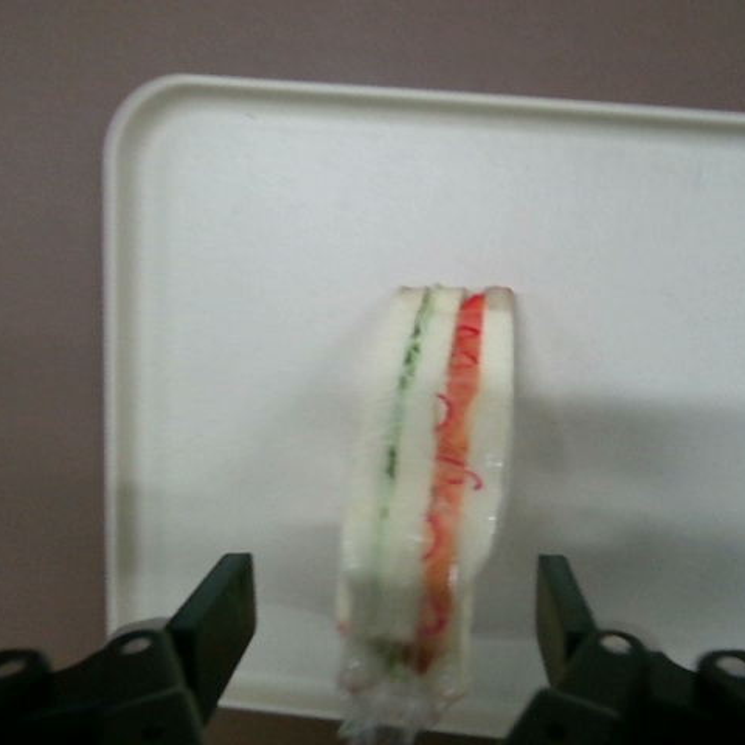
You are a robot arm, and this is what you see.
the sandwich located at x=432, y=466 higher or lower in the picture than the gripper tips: higher
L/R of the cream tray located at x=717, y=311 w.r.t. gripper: right
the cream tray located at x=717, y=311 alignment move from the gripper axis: right by 122 millimeters; up by 66 millimeters
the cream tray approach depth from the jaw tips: 87 millimeters
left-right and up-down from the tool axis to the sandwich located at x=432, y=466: right by 9 millimeters; up by 22 millimeters
